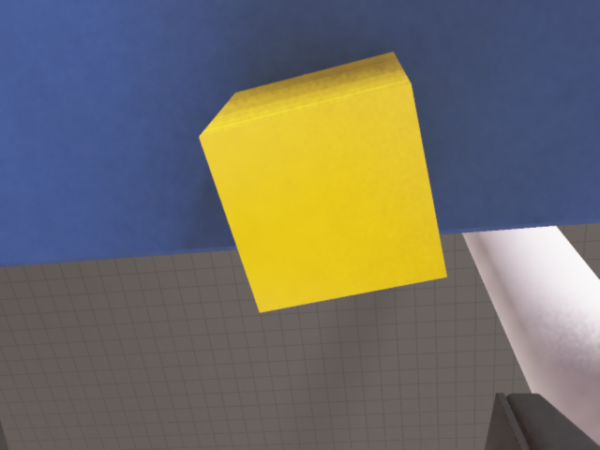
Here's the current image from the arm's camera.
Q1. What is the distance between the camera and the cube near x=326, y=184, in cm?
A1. 8.5

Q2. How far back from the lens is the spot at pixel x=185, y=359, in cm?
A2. 132.5

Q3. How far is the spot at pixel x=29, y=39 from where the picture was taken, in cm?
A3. 10.9

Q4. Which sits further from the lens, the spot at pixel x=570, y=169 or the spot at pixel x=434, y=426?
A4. spot at pixel x=434, y=426

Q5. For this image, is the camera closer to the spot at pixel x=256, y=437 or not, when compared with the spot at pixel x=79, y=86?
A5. no

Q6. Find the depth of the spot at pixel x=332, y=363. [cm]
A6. 130.0

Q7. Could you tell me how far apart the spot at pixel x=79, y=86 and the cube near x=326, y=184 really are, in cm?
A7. 5.9

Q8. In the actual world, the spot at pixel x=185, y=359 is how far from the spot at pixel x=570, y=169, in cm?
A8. 129.4

